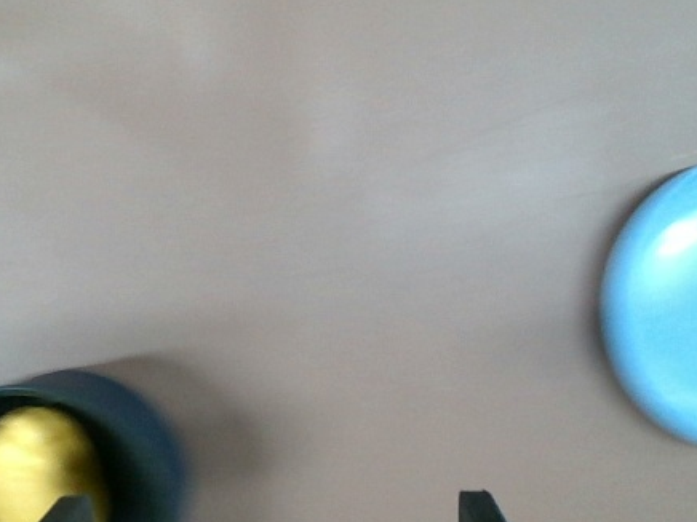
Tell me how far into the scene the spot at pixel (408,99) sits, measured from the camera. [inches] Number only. 16.7
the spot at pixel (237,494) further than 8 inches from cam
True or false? True.
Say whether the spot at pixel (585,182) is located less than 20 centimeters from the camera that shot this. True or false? False.
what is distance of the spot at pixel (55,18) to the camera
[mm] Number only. 402
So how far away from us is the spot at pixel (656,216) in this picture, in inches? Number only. 17.0
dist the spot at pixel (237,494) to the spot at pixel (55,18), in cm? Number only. 34.3
